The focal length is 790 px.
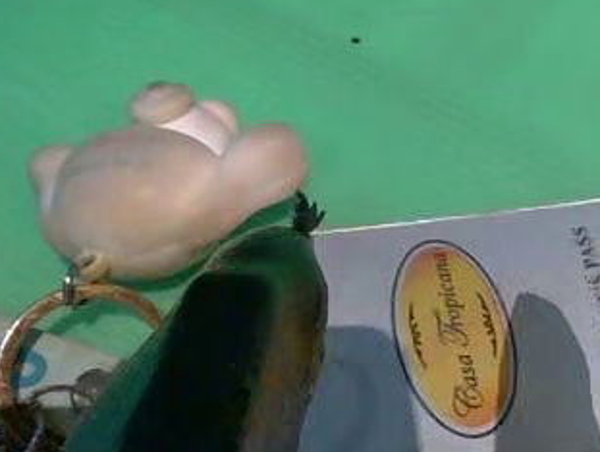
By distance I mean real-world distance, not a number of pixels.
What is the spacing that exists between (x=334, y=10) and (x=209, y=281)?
0.115 metres

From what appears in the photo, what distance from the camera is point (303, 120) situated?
168mm

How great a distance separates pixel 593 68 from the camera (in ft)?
0.550

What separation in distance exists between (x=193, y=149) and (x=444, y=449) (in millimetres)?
70

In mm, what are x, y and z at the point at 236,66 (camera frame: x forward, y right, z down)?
(179, -14, -36)

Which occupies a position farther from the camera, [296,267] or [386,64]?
[386,64]

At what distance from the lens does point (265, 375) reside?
0.074 meters

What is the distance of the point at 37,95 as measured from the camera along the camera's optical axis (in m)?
0.180

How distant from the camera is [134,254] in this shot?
0.142 m

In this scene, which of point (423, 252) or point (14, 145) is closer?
point (423, 252)

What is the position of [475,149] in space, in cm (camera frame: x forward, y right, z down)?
(15.9, 3.7, -1.6)

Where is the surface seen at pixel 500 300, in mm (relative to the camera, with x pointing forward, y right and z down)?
(136, 36, 13)

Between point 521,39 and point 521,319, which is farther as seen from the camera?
point 521,39

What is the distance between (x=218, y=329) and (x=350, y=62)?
11.2 cm

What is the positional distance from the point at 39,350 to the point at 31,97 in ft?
0.209

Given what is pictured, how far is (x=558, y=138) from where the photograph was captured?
0.158 metres

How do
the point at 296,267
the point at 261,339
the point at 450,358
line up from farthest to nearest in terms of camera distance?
the point at 450,358 > the point at 296,267 > the point at 261,339

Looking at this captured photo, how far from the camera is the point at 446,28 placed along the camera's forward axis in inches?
7.03

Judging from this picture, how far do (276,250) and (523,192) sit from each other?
0.065 metres

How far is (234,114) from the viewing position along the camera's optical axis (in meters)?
0.168

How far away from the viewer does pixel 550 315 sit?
0.133 metres

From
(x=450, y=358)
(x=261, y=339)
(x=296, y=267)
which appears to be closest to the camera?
(x=261, y=339)

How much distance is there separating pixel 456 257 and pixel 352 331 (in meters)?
0.024
